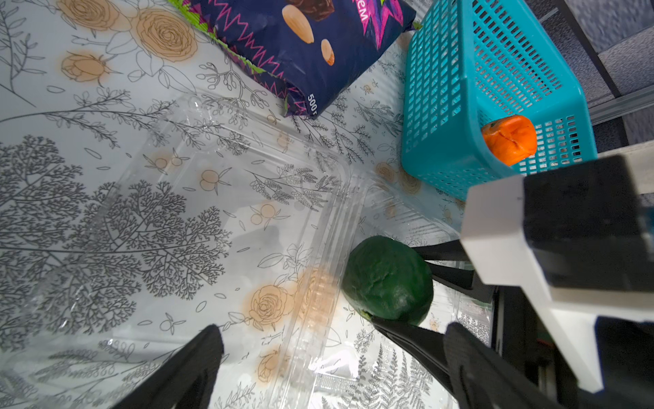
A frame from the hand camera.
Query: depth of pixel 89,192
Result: approximately 0.134 meters
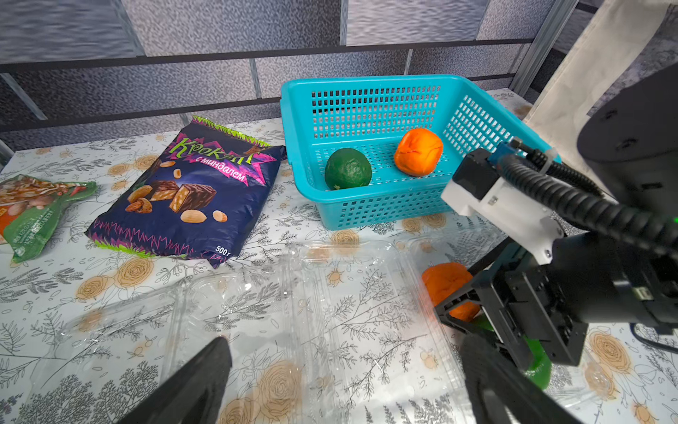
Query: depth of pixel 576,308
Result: approximately 0.151 meters
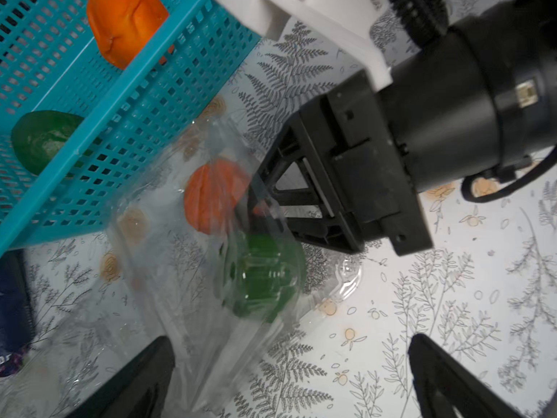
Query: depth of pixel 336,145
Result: approximately 0.101 meters
